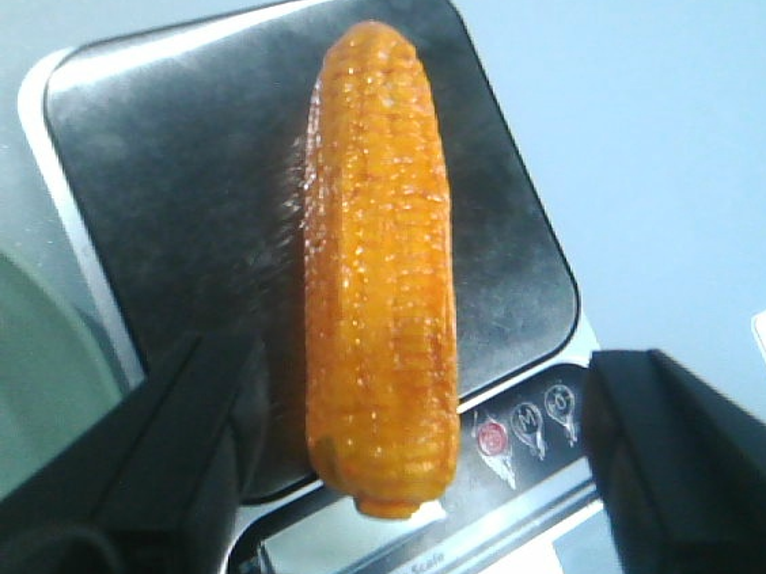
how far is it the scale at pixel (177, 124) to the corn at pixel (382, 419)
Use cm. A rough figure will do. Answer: about 11 cm
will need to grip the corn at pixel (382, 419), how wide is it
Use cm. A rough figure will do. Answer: about 4 cm
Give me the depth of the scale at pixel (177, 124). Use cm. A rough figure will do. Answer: about 20 cm
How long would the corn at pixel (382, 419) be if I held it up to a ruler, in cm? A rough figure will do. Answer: about 13 cm
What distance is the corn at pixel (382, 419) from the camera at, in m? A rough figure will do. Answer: about 0.16 m
